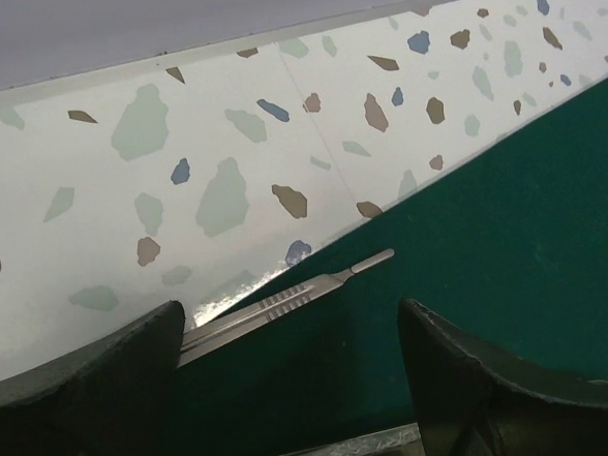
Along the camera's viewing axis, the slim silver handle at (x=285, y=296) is 17 centimeters out.
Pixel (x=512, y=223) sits 22 centimeters from the camera.
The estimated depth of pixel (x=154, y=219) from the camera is 16 centimeters.
